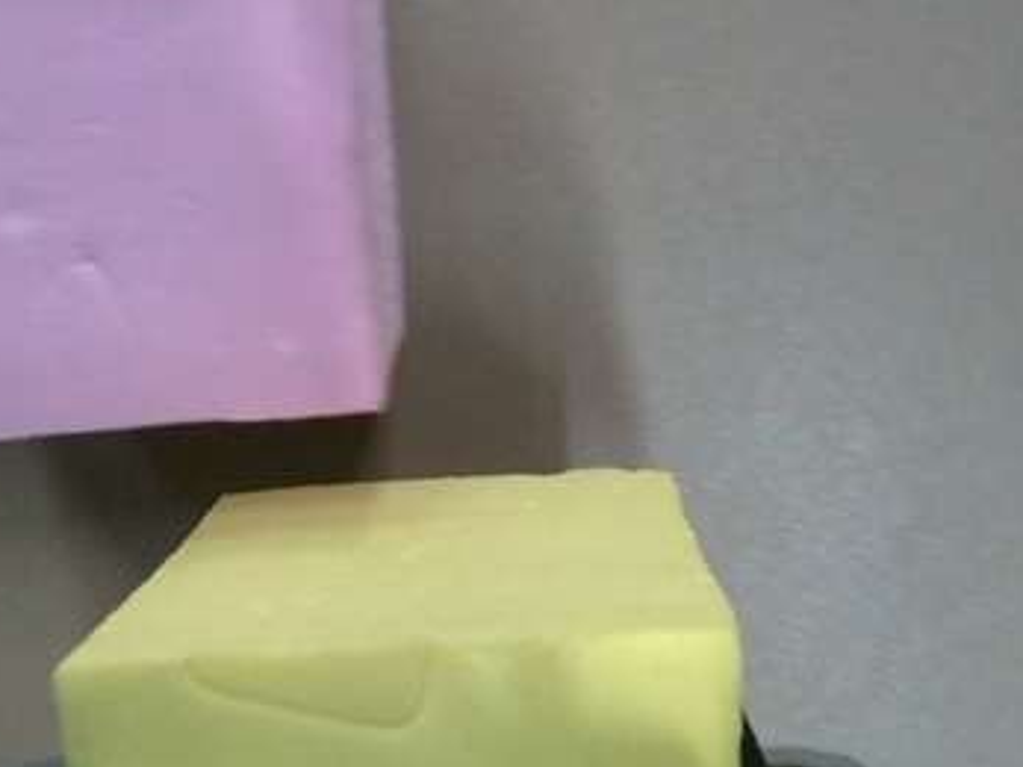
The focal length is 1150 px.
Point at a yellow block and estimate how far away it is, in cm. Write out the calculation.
Pixel: (396, 721)
Endpoints: (63, 718), (738, 718)
Size in pixels = 738 - 63 = 675 px
True size ≈ 6.2 cm
Depth = focal length · true size / size in pixels = 1150 · 6.2 / 675 = 10.6 cm
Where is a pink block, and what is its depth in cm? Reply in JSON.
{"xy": [89, 140], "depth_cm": 12.3}
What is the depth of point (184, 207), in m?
0.124
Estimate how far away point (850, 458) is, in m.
0.192
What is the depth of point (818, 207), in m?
0.187
